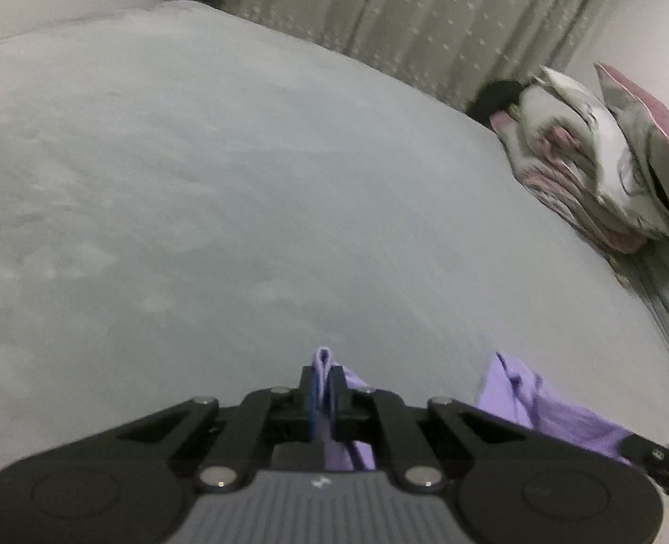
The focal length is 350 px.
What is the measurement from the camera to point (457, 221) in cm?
46.9

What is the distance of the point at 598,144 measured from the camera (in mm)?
705

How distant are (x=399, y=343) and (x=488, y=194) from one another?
482 mm

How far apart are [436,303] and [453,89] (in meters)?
2.172

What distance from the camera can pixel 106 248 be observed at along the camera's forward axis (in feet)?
0.712

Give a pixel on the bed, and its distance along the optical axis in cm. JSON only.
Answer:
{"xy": [229, 171], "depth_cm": 34.0}

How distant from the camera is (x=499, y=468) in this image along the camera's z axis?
0.060 meters

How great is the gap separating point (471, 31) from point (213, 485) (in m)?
2.439

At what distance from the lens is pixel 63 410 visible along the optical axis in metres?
0.135

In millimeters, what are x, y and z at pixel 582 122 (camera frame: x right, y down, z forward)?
(703, -429, 748)

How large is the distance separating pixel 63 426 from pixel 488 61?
248.2 centimetres

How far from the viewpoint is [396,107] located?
83.0cm

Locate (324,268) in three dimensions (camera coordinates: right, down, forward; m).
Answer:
(-0.009, -0.003, 0.293)

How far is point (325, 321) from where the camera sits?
0.834 ft

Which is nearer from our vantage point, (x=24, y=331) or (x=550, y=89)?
(x=24, y=331)

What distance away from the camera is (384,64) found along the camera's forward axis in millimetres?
1967

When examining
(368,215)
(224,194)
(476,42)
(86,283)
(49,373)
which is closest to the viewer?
(49,373)

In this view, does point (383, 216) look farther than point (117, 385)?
Yes
